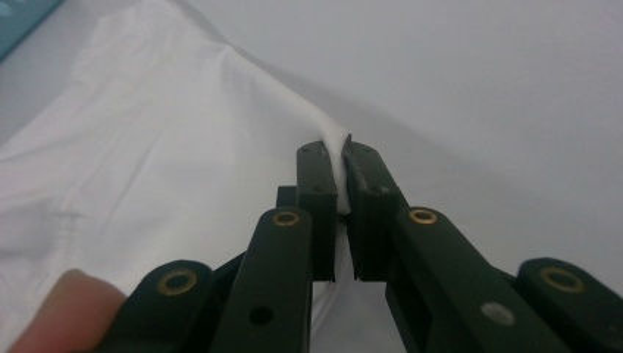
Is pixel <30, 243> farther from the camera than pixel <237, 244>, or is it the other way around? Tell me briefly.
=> Probably pixel <30, 243>.
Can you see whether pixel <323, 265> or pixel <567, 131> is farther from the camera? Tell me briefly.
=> Pixel <567, 131> is the farther one.
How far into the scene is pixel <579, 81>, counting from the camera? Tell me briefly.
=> About 13 cm.
